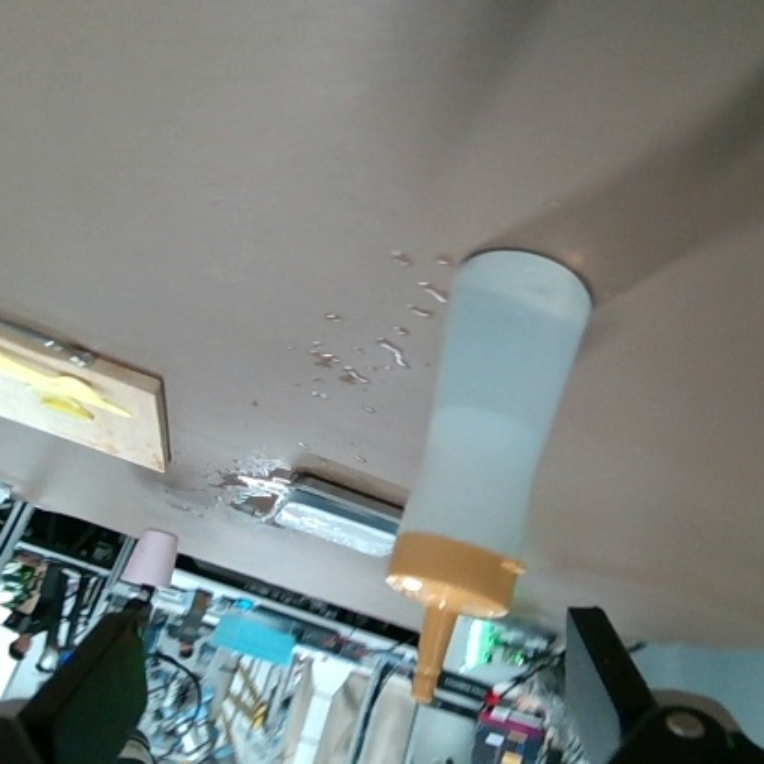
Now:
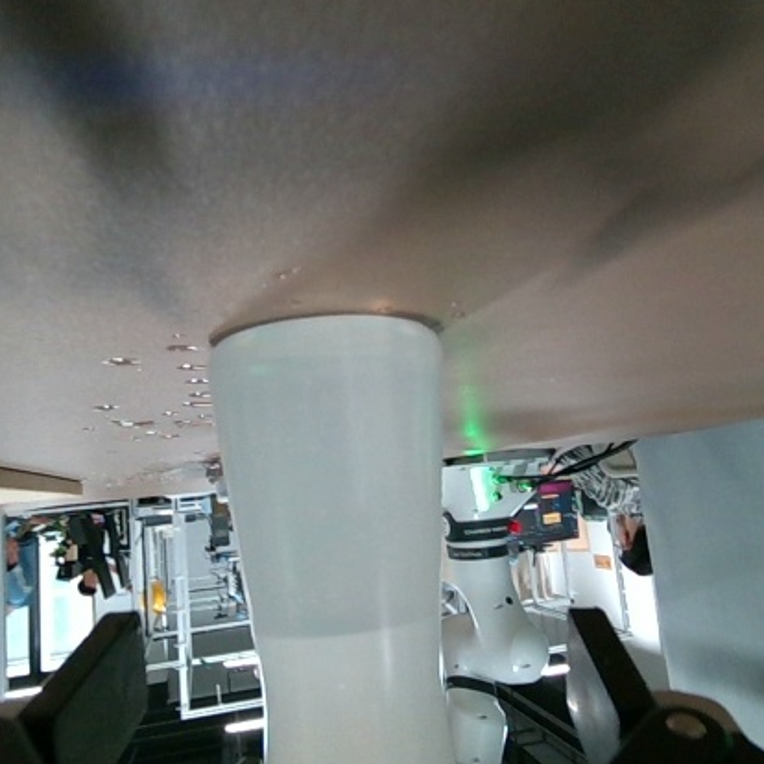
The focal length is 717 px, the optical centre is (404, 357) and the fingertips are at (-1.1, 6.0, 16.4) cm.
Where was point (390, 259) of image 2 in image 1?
[607, 214]
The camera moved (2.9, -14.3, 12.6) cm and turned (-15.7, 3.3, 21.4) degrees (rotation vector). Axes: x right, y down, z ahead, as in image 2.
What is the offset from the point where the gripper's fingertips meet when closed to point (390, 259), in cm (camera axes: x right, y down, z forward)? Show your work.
Same point in image 1: (607, 214)
Lens distortion: small
Corrected for the turn = (607, 214) rotated by (15.7, -3.3, -21.4) degrees = (473, -66)
Disparity in y = -66 - 259 = -325 px
Pixels from centre = -66 - 357 = -423 px
Depth = (focal length × move down - pixels from centre × move ahead) / disparity = (717 × (-14.3) - (-423) × 12.6) / (-325) = (-10253.1 - (-5329.8)) / (-325) = -4923.3 / (-325) = 15.1 cm
Right of the camera = (x - centre x) × depth / focal length = (390 - 404) × 15.1 / 717 = -0.3 cm
Down from the camera = (y - centre y) × depth / focal length = (259 - 357) × 15.1 / 717 = -2.1 cm
Offset = (right, down, depth) - fingertips = (-0.3, -2.1, 15.1) - (-1.1, 6.0, 16.4) = (0.8, -8.1, -1.3) cm
Between the fingers? no
